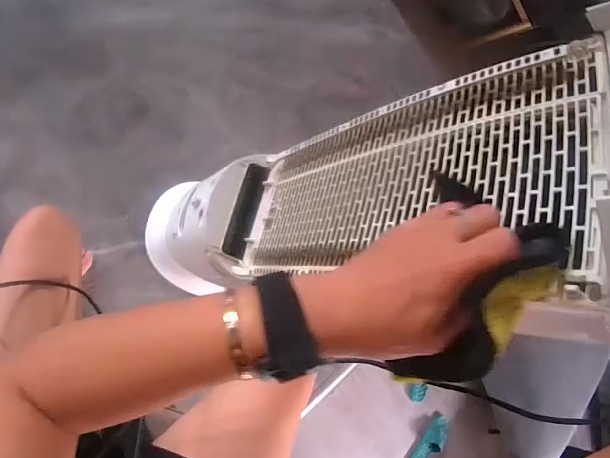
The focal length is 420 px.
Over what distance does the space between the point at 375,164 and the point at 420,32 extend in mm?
1254

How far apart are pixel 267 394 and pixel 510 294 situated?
0.38m

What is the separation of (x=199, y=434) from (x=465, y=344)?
36.3 cm

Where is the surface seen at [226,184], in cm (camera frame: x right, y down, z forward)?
(-11.8, -6.8, 62.5)

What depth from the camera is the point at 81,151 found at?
2.827 ft

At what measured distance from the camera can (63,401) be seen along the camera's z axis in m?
0.20

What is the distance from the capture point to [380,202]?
15.31 inches

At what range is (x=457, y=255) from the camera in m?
0.21

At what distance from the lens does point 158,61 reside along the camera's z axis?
95.1 cm

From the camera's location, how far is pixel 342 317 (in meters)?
0.22

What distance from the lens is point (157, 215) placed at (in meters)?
0.93

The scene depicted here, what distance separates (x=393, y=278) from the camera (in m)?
0.22

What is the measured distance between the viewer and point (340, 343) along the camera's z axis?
0.22 m

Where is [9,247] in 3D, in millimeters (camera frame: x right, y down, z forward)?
(-352, 11, 410)

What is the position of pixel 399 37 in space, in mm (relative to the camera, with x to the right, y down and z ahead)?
(331, -699, 1385)
